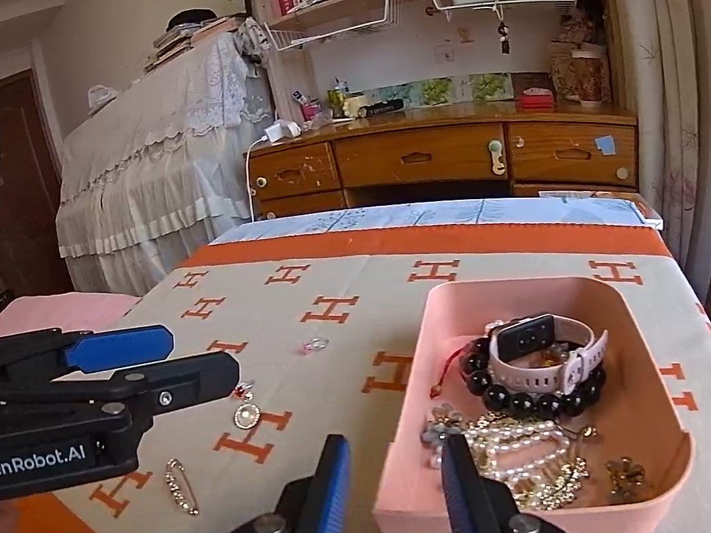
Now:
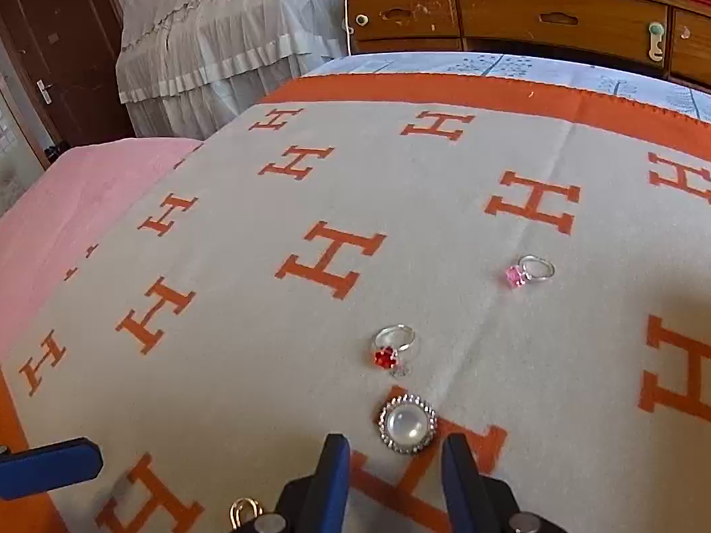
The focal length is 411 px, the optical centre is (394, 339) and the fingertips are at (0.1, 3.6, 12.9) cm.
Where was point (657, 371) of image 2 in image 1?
[375, 376]
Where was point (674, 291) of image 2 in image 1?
[397, 336]
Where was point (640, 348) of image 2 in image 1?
[369, 368]
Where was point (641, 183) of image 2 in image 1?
[402, 282]
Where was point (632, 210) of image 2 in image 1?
[387, 301]
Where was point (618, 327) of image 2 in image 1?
[357, 361]
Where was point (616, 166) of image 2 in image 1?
[389, 277]
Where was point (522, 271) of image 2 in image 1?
[311, 346]
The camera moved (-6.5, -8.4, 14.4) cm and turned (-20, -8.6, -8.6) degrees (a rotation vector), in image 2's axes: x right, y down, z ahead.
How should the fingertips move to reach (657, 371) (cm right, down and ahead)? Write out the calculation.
Same point in image 1: (375, 376)
Lens distortion: too large to triangulate
Estimated depth ≈ 13.0 cm
Right of the camera ≈ 9.8 cm
Down from the camera ≈ 1.2 cm
Offset = (right, down, depth) − fingertips = (9.8, 1.2, 13.0) − (0.1, 3.6, 12.9) = (9.7, -2.4, 0.1) cm
Between the fingers? no
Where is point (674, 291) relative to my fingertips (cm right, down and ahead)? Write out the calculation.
Same point in image 1: (397, 336)
Lens distortion: too large to triangulate
Estimated depth ≈ 14.8 cm
Right of the camera ≈ 12.2 cm
Down from the camera ≈ -2.1 cm
Offset = (right, down, depth) − fingertips = (12.2, -2.1, 14.8) − (0.1, 3.6, 12.9) = (12.1, -5.7, 1.9) cm
Between the fingers? no
